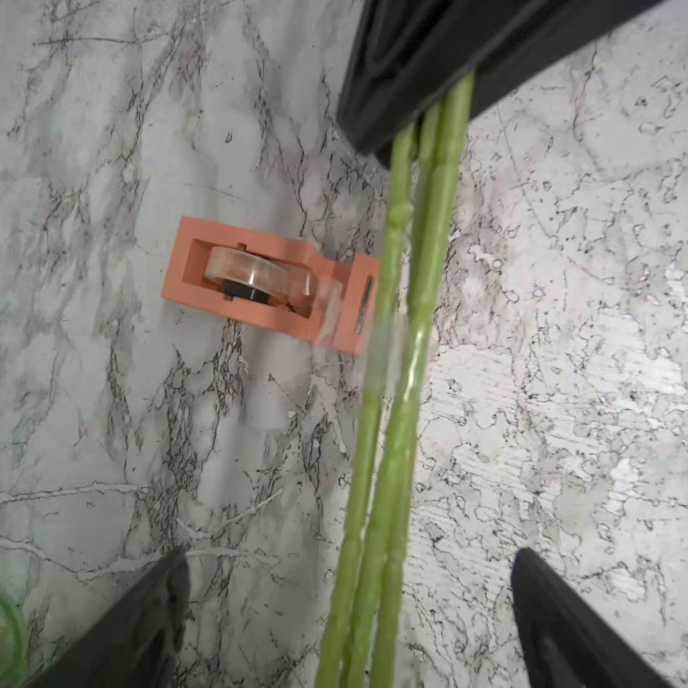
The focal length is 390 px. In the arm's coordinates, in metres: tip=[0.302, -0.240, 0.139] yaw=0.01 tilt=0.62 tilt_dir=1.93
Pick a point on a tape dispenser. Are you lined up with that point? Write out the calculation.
Tape dispenser: at (255, 279)
Where the gripper would land, going straight down: (341, 569)
Error right in the picture ~ -0.058 m
Error up in the picture ~ 0.092 m
Picture right, in the arm's axes = (cos(yaw), sin(yaw)) = (cos(0.01), sin(0.01)) = (1.000, 0.010)
Picture up, in the arm's axes = (-sin(yaw), cos(yaw)) = (-0.010, 1.000)
Move = error right * picture right + error up * picture up = -0.058 * (1.000, 0.010) + 0.092 * (-0.010, 1.000) = (-0.059, 0.091) m
Goal = tip + move = (0.302, -0.240) + (-0.059, 0.091) = (0.243, -0.149) m
Length of the move = sqrt((-0.059)**2 + 0.091**2) = 0.108 m
Lined up (within 0.02 m)? 0.108 >= 0.02, so no
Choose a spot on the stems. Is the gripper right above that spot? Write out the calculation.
Stems: at (386, 479)
Where the gripper would land, going straight down: (341, 569)
Error right in the picture ~ 0.013 m
Error up in the picture ~ 0.024 m
Picture right, in the arm's axes = (cos(yaw), sin(yaw)) = (cos(0.01), sin(0.01)) = (1.000, 0.010)
Picture up, in the arm's axes = (-sin(yaw), cos(yaw)) = (-0.010, 1.000)
Move = error right * picture right + error up * picture up = 0.013 * (1.000, 0.010) + 0.024 * (-0.010, 1.000) = (0.013, 0.024) m
Goal = tip + move = (0.302, -0.240) + (0.013, 0.024) = (0.315, -0.216) m
Length of the move = sqrt(0.013**2 + 0.024**2) = 0.027 m
Lined up (within 0.02 m)? 0.027 >= 0.02, so no
